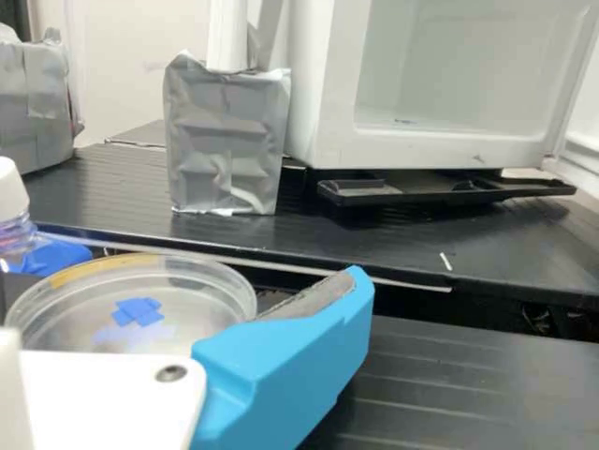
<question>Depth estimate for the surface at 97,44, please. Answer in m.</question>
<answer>1.070</answer>
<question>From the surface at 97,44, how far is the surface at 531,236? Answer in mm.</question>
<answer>1126</answer>
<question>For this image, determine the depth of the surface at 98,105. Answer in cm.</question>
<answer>112.5</answer>
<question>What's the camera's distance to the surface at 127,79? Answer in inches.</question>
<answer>43.1</answer>
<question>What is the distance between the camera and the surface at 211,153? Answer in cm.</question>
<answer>33.0</answer>
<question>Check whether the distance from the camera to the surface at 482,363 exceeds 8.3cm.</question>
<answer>yes</answer>
